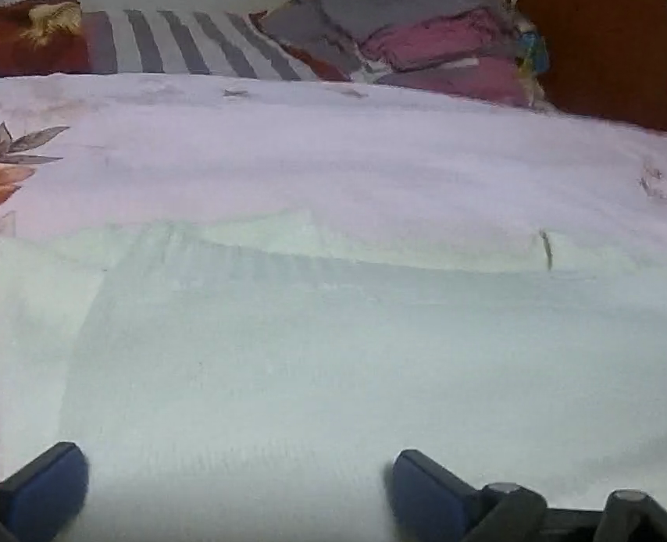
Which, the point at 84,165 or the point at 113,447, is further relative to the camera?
the point at 84,165

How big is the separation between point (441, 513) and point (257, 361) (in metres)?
0.093

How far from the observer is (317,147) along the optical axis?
1.121 ft

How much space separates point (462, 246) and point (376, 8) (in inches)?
49.07

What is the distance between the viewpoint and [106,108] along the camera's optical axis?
32.0cm

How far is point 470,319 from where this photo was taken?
244 mm

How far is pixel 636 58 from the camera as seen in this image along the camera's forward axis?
1.221 metres

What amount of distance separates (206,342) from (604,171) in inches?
15.86

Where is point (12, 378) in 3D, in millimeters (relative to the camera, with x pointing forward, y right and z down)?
(157, -98, 32)

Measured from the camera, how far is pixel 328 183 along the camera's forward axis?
1.009 feet

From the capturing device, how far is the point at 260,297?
21.8 centimetres

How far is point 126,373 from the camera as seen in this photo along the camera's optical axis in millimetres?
172

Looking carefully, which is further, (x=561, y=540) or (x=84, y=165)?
(x=84, y=165)

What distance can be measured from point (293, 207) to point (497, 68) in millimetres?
1207

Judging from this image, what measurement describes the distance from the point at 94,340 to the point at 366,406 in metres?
0.093

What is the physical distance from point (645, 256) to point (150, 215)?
0.313 metres

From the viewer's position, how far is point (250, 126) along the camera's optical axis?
13.44 inches

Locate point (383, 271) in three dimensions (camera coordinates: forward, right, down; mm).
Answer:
(255, 22, 0)

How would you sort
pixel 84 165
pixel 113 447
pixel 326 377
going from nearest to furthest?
pixel 113 447 → pixel 326 377 → pixel 84 165

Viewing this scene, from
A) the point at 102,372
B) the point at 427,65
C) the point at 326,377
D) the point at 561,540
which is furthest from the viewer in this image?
the point at 427,65

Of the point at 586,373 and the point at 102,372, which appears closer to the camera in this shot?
the point at 102,372

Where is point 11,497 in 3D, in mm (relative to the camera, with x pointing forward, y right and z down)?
(93, -61, 43)

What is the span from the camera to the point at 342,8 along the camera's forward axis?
1.401 metres
